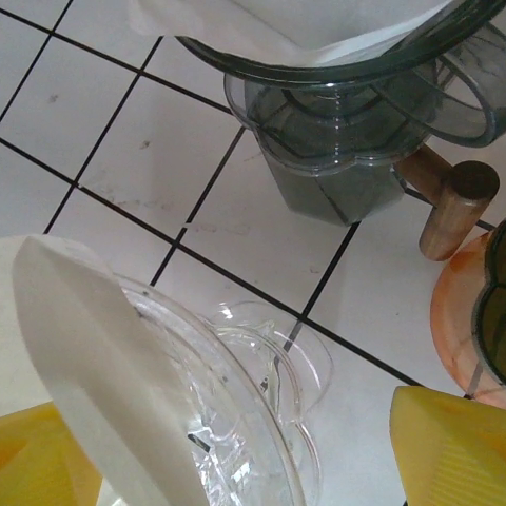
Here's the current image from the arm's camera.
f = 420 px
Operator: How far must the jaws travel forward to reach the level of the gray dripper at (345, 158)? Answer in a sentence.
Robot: The along-axis distance from the fingertips to the gray dripper at (345, 158) works out to 101 millimeters.
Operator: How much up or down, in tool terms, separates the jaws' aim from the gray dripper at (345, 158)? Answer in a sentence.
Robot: The up/down offset of the gray dripper at (345, 158) from the tool axis, in the gripper's own frame, is 33 millimeters up.
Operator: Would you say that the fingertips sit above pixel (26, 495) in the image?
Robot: Yes.
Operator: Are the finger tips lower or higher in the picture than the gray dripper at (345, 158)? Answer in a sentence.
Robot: The finger tips are lower in the picture.
